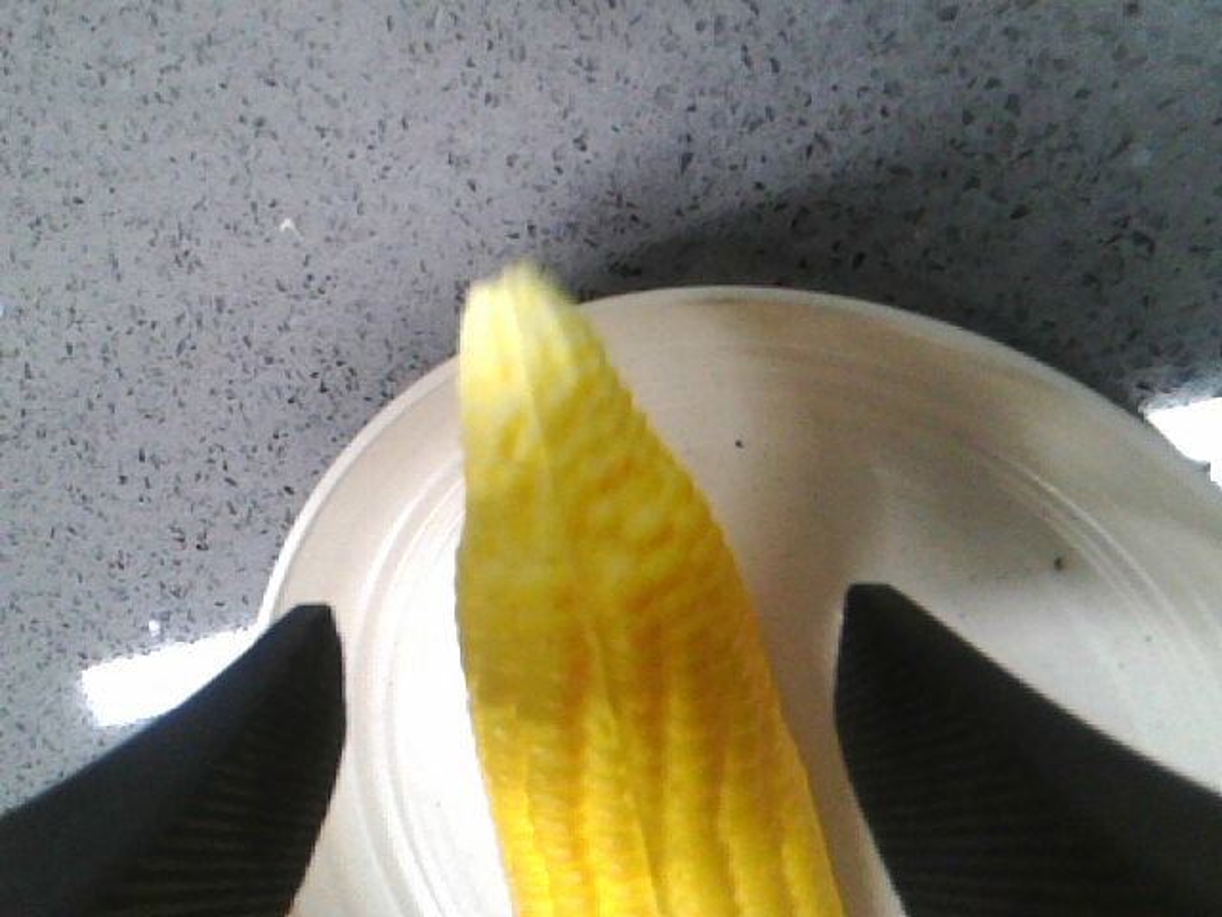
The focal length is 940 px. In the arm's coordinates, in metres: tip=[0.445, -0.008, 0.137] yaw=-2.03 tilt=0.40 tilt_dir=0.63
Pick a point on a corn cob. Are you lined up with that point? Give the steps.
Corn cob: pixel (611, 669)
Spot straight below the gripper: (610, 632)
Gap right in the picture: about 0.000 m
Gap up in the picture: about -0.005 m
Picture right, in the arm's axes = (cos(yaw), sin(yaw)) = (cos(-2.03), sin(-2.03)) = (-0.443, -0.896)
Picture up, in the arm's axes = (-sin(yaw), cos(yaw)) = (0.896, -0.443)
Move = gap right * picture right + gap up * picture up = 0.000 * (-0.443, -0.896) + (-0.005) * (0.896, -0.443) = (-0.004, 0.002) m
Target = tip + move = (0.445, -0.008) + (-0.004, 0.002) = (0.441, -0.006) m
Length of the move = sqrt((-0.004)^2 + 0.002^2) = 0.004 m
Lined up (within 0.02 m)? 0.004 < 0.02, so yes
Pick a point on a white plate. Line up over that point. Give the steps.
White plate: pixel (917, 421)
Spot straight below the gripper: (610, 632)
Gap right in the picture: about 0.036 m
Gap up in the picture: about 0.024 m
Picture right, in the arm's axes = (cos(yaw), sin(yaw)) = (cos(-2.03), sin(-2.03)) = (-0.443, -0.896)
Picture up, in the arm's axes = (-sin(yaw), cos(yaw)) = (0.896, -0.443)
Move = gap right * picture right + gap up * picture up = 0.036 * (-0.443, -0.896) + 0.024 * (0.896, -0.443) = (0.006, -0.043) m
Target = tip + move = (0.445, -0.008) + (0.006, -0.043) = (0.451, -0.051) m
Length of the move = sqrt(0.006^2 + (-0.043)^2) = 0.043 m
Lined up already (within 0.02 m)? 0.043 >= 0.02, so no
